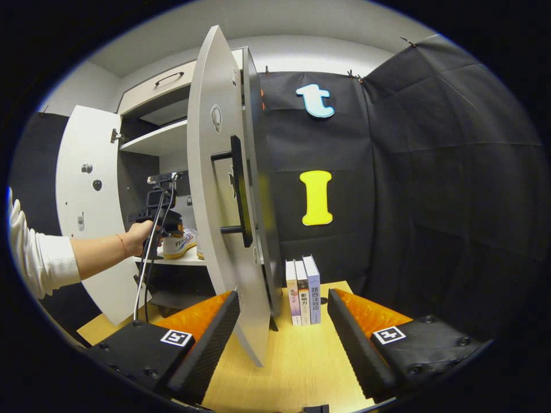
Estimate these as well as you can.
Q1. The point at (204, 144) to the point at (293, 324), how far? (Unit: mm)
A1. 631 mm

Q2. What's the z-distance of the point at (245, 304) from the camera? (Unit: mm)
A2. 259 mm

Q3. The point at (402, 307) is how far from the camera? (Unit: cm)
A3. 69.1 cm

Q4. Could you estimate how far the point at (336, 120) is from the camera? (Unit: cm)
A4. 88.1 cm

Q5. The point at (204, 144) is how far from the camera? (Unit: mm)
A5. 186 mm

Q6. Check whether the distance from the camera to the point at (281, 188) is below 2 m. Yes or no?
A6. Yes

